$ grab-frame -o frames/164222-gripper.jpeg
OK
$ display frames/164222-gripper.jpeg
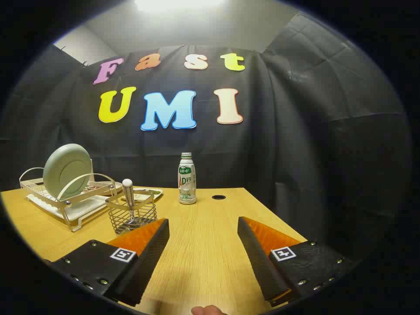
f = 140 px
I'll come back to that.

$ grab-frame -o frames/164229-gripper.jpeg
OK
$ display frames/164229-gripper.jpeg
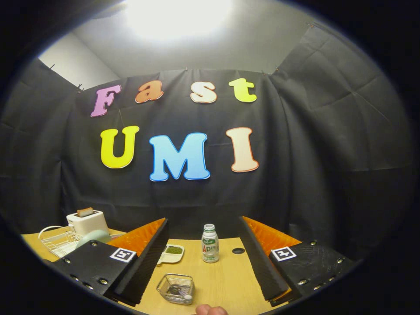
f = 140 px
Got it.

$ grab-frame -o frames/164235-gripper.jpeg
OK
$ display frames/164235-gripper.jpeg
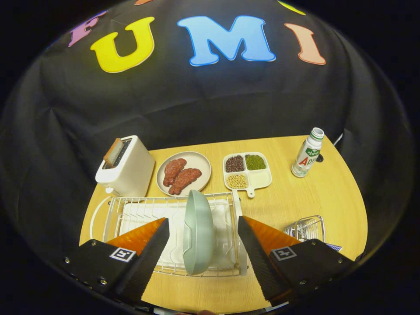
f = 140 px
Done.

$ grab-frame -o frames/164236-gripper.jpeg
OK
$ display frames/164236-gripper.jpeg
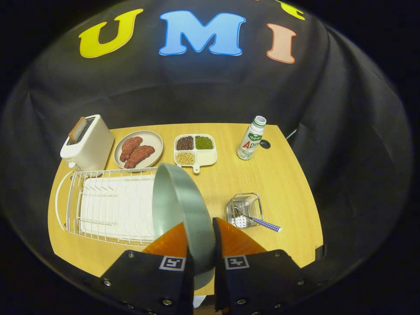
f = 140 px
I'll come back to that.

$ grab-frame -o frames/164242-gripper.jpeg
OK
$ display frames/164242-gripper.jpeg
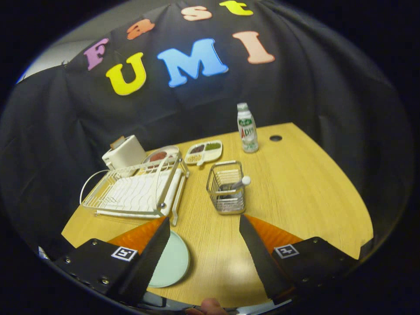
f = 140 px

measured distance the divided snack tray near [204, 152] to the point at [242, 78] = 501 millimetres
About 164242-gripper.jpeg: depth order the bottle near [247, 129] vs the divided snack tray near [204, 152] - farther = The divided snack tray
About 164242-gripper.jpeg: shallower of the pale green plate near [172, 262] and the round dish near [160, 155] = The pale green plate
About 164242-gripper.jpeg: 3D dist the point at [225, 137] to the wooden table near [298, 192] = 516 millimetres
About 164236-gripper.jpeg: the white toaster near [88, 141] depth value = 333 millimetres
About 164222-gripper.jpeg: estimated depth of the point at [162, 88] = 815 millimetres
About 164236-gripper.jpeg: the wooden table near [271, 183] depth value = 486 millimetres
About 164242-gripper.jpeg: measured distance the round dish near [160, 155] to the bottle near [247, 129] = 443 millimetres
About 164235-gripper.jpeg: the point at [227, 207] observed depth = 370 millimetres
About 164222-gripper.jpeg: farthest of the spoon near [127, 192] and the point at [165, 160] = The point at [165, 160]
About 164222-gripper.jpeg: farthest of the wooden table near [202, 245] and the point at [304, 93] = The point at [304, 93]
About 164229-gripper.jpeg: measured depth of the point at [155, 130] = 810 millimetres
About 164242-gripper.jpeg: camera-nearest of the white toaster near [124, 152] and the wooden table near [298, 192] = The wooden table
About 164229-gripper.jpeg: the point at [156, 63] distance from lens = 1583 millimetres
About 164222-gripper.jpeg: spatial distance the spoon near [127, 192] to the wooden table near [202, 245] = 173 millimetres
